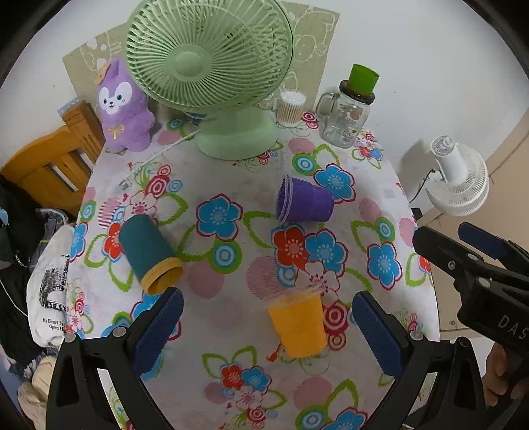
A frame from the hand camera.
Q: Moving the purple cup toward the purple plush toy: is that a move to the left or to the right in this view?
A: Left
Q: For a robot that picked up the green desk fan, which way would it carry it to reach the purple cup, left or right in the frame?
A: Right
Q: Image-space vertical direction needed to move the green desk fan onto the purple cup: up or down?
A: Down
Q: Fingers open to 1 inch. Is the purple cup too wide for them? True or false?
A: True
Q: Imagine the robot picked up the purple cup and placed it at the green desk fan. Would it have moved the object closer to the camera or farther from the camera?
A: Closer
